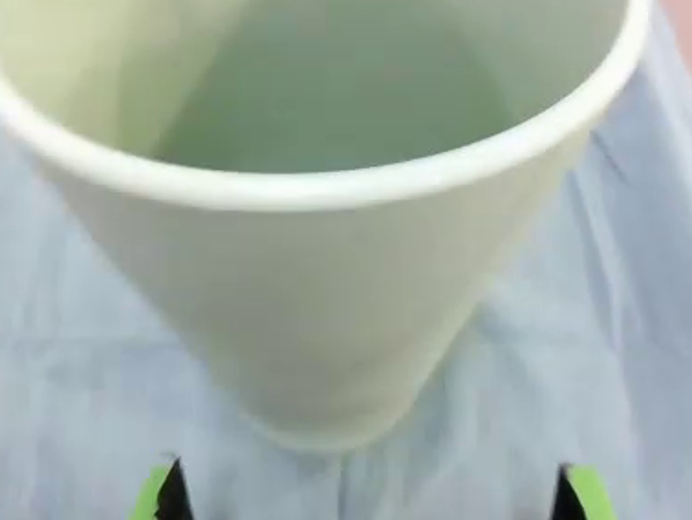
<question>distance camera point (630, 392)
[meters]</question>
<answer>I'd estimate 0.205 m.</answer>
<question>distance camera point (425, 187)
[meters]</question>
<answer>I'd estimate 0.056 m.</answer>
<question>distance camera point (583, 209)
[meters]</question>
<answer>I'd estimate 0.241 m.</answer>
